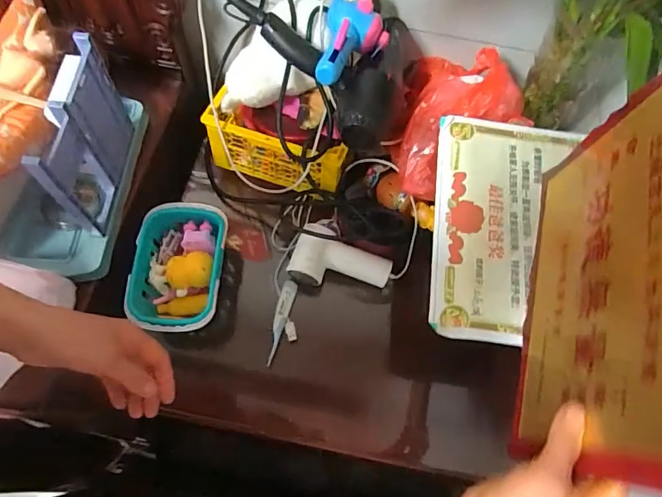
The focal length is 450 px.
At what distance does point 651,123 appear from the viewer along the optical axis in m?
0.34

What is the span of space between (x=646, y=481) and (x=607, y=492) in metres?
0.04

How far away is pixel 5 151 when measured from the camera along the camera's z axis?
565mm

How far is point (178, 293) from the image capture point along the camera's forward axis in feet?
2.13

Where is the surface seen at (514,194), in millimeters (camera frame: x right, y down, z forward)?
(231, -68, 567)

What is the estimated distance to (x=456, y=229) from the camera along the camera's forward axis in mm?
549

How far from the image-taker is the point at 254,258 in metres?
1.76

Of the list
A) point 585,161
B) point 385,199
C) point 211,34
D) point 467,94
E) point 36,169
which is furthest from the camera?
point 211,34

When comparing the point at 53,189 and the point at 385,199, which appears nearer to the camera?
the point at 53,189

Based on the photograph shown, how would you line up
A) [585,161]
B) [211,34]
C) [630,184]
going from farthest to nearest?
[211,34], [585,161], [630,184]

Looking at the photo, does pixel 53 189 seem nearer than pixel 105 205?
Yes

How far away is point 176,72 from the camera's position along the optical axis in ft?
2.66

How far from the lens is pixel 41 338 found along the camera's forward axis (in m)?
0.38

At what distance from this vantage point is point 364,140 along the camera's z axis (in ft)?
1.90

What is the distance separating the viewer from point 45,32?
2.147 feet

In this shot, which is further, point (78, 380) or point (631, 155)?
point (78, 380)

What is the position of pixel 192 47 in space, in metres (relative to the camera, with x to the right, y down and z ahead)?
(-0.230, -0.333, 0.754)

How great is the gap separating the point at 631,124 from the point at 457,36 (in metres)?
0.41

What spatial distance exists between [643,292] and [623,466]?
0.371 ft

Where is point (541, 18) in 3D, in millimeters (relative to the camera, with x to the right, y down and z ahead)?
(291, -318, 629)

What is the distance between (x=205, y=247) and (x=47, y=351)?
11.64 inches

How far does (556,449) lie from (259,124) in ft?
1.94

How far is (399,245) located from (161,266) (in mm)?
352
